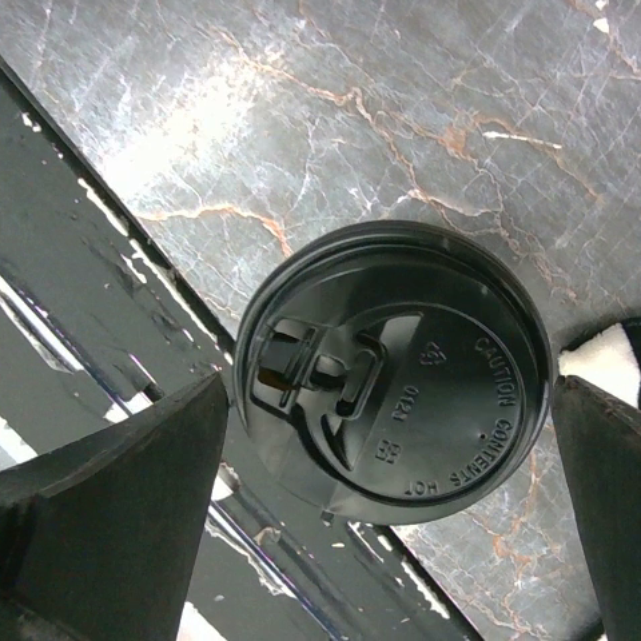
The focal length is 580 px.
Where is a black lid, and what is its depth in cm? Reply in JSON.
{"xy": [394, 363], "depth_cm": 15.2}
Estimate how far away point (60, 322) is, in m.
0.270
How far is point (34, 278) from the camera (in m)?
0.264
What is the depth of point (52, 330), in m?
0.271
